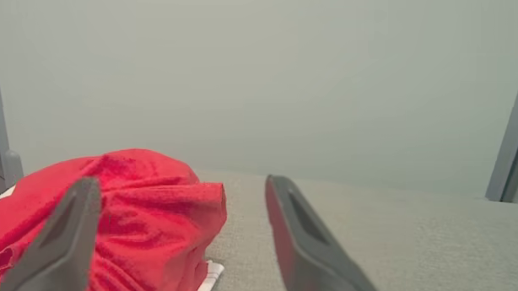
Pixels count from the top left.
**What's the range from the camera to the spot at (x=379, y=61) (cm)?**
73.3 cm, roughly.

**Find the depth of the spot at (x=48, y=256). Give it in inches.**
Roughly 2.8 in from the viewpoint.

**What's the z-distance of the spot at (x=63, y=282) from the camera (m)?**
0.072 m from the camera.

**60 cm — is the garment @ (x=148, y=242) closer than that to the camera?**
yes

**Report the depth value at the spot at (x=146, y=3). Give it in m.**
It's roughly 0.707 m from the lens.

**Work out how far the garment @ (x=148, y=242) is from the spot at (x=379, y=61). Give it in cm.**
My estimate is 58.3 cm.

